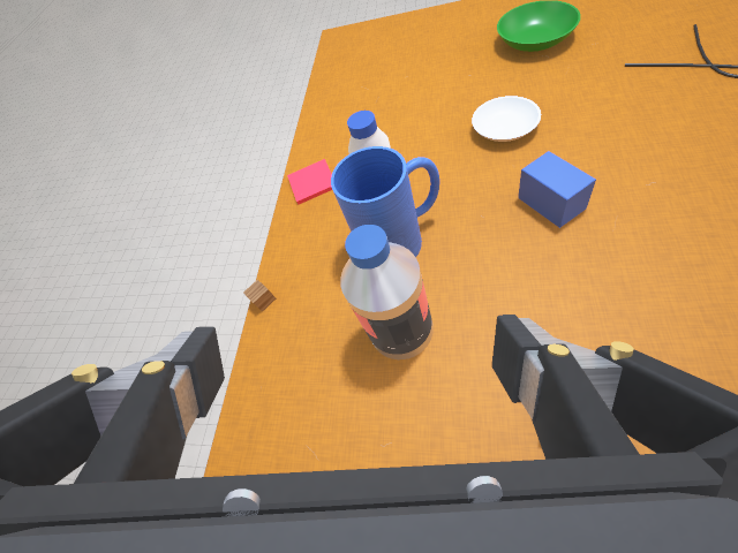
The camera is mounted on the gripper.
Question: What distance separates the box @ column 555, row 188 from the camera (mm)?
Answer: In this image, the depth of the box @ column 555, row 188 is roughly 391mm.

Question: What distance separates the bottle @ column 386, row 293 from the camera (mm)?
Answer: In this image, the depth of the bottle @ column 386, row 293 is roughly 290mm.

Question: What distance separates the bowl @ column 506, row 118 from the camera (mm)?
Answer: In this image, the depth of the bowl @ column 506, row 118 is roughly 519mm.

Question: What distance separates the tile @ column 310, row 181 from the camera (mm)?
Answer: In this image, the depth of the tile @ column 310, row 181 is roughly 540mm.

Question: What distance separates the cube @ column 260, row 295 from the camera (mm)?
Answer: In this image, the depth of the cube @ column 260, row 295 is roughly 437mm.

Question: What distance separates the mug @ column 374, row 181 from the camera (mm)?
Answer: In this image, the depth of the mug @ column 374, row 181 is roughly 419mm.

